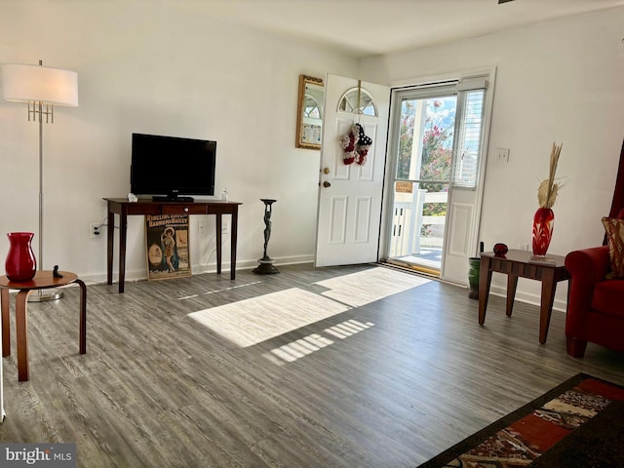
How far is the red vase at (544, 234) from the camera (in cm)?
355.9
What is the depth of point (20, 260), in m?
2.373
